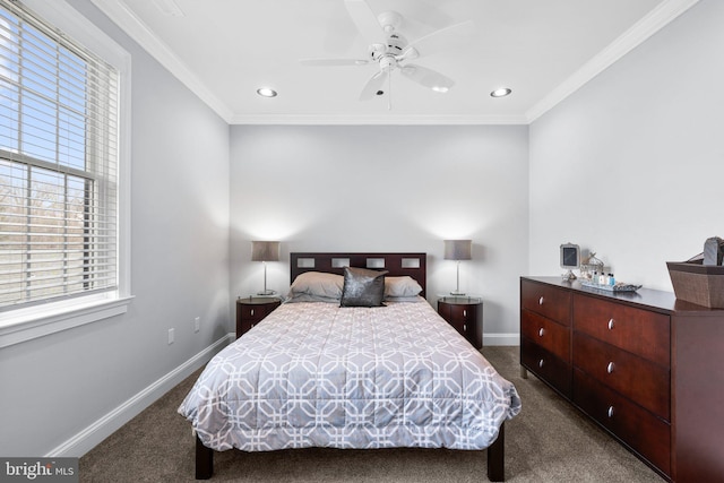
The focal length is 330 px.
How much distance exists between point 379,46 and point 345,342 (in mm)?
1929

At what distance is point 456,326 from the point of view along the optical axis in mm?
3484

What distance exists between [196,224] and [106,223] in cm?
104

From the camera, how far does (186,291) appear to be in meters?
2.96

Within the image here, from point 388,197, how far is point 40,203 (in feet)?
9.90

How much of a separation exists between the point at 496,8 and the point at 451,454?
2727 mm

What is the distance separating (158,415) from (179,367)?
587 mm

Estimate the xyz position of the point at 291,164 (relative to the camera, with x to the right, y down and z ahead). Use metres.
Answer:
(-0.84, -0.92, 3.93)

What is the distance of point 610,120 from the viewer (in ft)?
8.59

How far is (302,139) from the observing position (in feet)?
12.9

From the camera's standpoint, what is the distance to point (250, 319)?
342 cm

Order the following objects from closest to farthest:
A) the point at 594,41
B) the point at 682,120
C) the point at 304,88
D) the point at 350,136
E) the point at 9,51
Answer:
the point at 9,51
the point at 682,120
the point at 594,41
the point at 304,88
the point at 350,136

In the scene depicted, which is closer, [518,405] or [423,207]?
[518,405]

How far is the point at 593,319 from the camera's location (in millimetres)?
2098

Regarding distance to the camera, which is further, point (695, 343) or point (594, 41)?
point (594, 41)

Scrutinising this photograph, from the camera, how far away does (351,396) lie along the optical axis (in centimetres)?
168

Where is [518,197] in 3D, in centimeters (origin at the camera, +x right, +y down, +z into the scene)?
(186, -52, 392)

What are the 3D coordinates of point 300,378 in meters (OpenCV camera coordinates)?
(-0.32, 0.70, 1.69)

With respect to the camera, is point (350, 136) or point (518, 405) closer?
point (518, 405)

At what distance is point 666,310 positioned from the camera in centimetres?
157

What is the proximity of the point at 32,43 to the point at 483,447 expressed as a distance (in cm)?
299

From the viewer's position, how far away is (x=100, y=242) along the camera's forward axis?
6.70 feet

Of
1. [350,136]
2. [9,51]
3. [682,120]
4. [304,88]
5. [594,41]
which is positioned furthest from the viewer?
[350,136]
